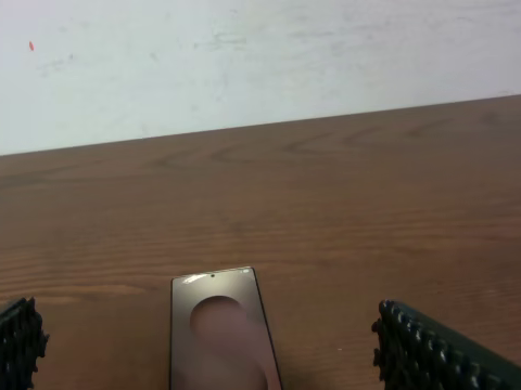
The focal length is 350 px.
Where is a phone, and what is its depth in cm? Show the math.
Pixel: (223, 350)
Endpoints: (170, 328), (268, 328)
Apparent size = 268 - 170 = 98 px
Physical size ≈ 7.8 cm
Depth = focal length * physical size / apparent size = 350 * 7.8 / 98 = 27.9 cm
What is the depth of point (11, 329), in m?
0.086
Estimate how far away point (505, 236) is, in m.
0.341
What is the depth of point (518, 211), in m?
0.370
